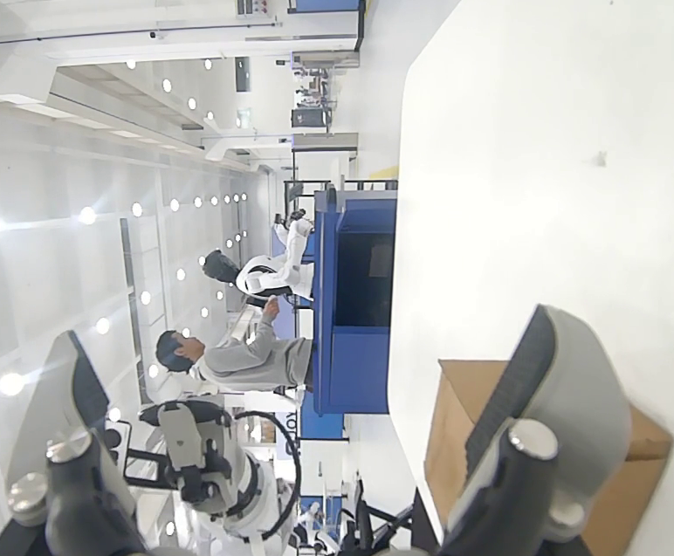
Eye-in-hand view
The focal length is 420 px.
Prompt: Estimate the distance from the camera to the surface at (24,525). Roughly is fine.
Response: 3 inches

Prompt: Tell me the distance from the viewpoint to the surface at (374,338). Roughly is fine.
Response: 44 inches

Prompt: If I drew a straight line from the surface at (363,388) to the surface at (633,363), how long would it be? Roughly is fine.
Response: 38 inches

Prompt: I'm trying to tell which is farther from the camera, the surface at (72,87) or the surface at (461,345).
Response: The surface at (72,87)

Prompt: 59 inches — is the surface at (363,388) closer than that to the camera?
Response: Yes

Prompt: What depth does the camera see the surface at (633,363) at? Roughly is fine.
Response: 9 inches

